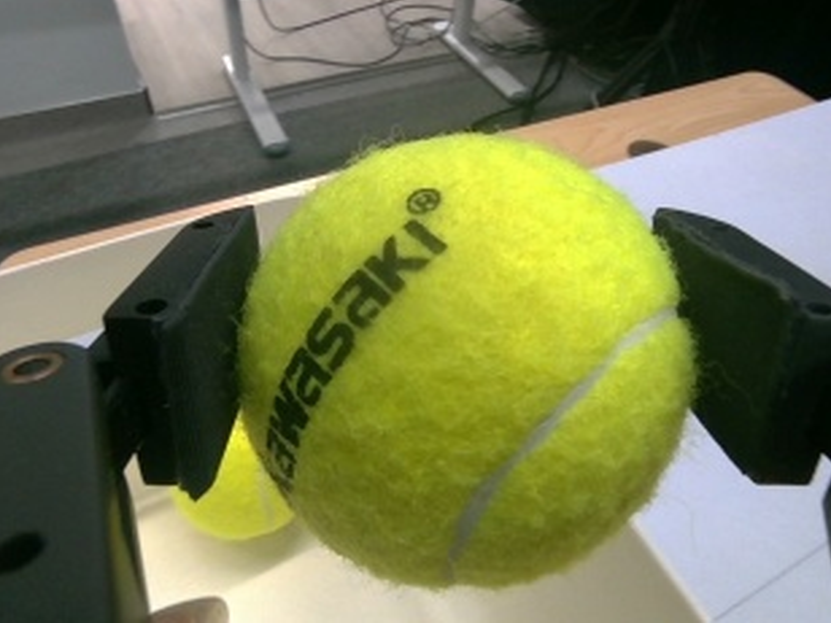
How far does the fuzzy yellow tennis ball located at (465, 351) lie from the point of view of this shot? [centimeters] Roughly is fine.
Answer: 7 cm
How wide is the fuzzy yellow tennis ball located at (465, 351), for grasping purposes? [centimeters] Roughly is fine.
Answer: 7 cm
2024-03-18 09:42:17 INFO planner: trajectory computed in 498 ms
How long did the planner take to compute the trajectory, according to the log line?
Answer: It took 498 ms to compute the trajectory.
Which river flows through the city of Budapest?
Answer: The Danube
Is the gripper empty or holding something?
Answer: The gripper is holding something between its two jaws.
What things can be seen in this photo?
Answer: There are two yellow tennis balls, a black gripper, a pale open box, a table, metal legs and some cables.
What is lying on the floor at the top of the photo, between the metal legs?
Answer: Some loose dark cables are lying on the floor there.
